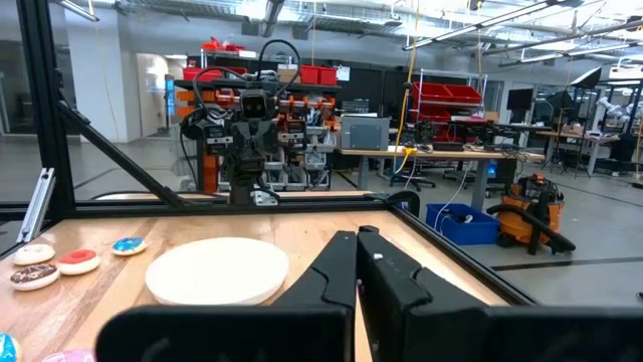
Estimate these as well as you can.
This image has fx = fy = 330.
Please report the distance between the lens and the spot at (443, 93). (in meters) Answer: 3.81 metres
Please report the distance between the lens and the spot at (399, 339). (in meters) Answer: 0.06 metres
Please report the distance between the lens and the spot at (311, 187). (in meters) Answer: 2.24 metres
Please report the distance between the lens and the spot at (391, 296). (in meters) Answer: 0.07 metres
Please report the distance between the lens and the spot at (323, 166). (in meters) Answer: 2.25 metres
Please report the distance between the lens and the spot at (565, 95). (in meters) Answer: 4.82 metres
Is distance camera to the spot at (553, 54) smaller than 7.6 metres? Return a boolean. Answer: true
